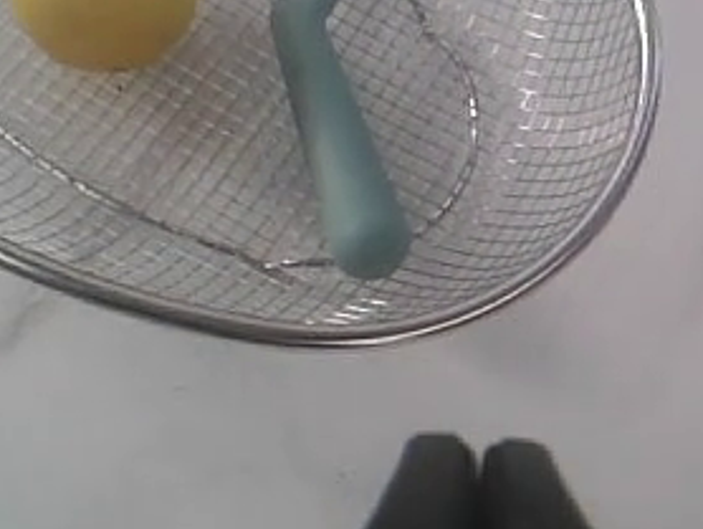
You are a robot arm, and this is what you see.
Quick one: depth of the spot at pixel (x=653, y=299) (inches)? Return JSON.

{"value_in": 15.8}

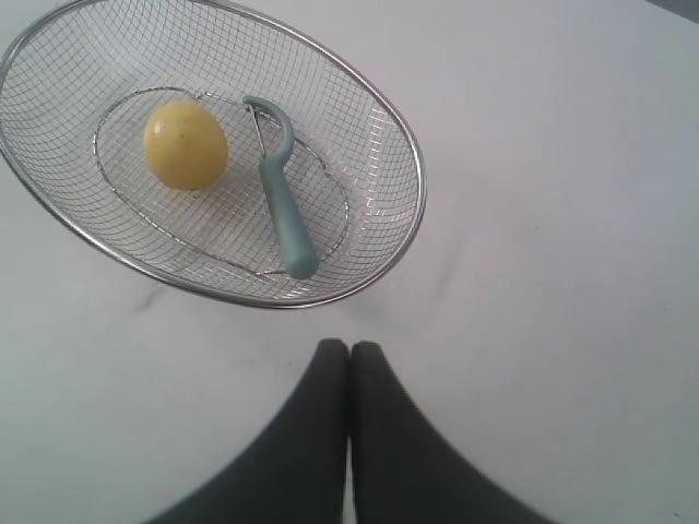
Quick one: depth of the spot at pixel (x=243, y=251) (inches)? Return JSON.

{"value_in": 15.8}

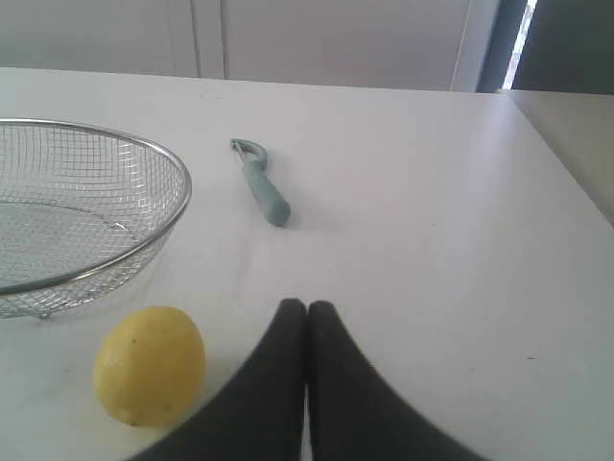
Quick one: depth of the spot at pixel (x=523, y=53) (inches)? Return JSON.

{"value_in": 33.5}

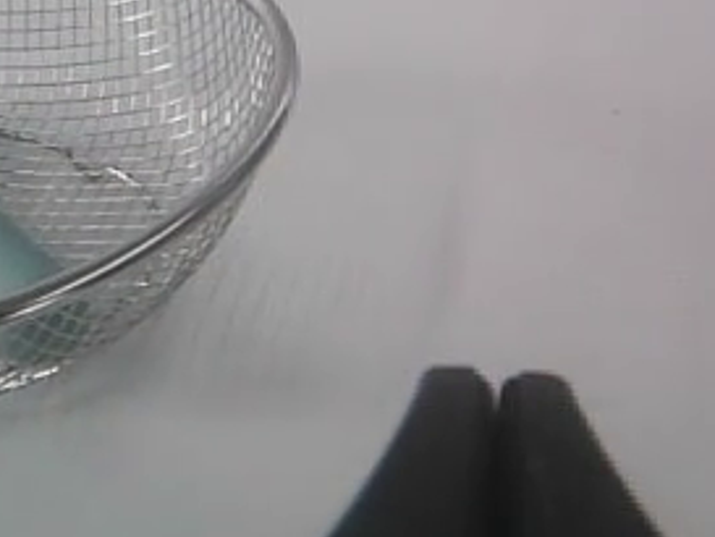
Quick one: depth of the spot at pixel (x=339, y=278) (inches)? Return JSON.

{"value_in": 15.3}

